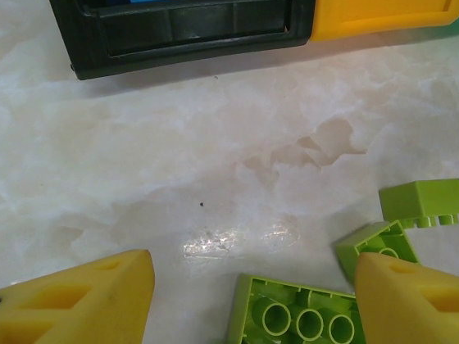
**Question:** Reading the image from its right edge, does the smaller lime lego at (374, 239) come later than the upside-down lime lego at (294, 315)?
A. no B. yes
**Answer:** A

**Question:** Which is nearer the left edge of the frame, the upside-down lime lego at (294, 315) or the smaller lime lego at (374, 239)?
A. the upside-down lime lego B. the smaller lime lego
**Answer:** A

